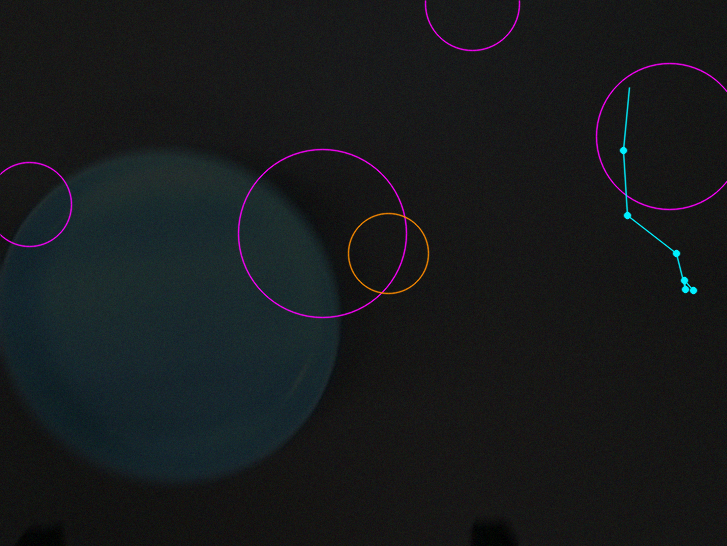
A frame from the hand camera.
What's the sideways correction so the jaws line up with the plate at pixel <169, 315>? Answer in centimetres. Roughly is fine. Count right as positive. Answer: -7
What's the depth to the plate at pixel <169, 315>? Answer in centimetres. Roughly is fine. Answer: 39
